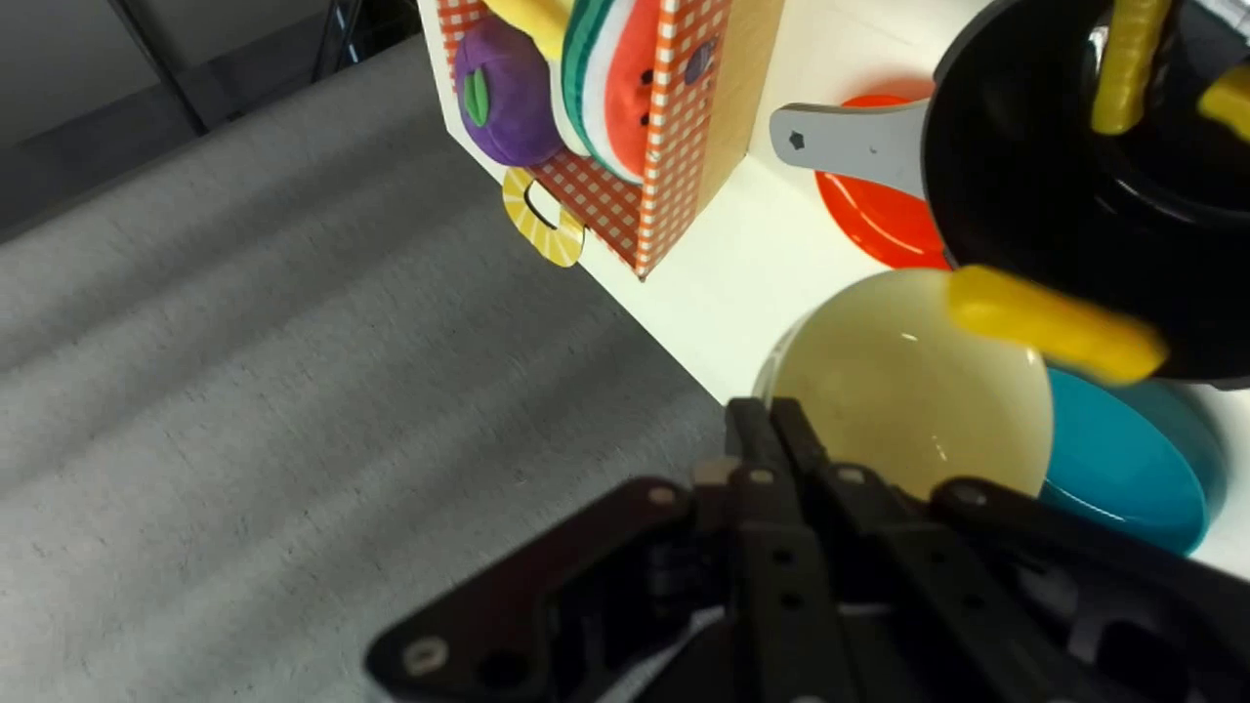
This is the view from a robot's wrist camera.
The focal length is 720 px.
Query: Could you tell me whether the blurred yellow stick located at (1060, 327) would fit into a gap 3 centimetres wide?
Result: yes
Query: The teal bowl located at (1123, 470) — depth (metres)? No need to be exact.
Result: The teal bowl located at (1123, 470) sits about 0.33 metres away.
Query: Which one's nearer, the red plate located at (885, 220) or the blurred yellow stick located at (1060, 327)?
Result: It's the blurred yellow stick.
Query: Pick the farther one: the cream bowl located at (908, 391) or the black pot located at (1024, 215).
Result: The black pot, I'd say.
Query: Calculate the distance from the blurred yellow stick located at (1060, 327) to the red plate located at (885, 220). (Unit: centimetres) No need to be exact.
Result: approx 19 centimetres
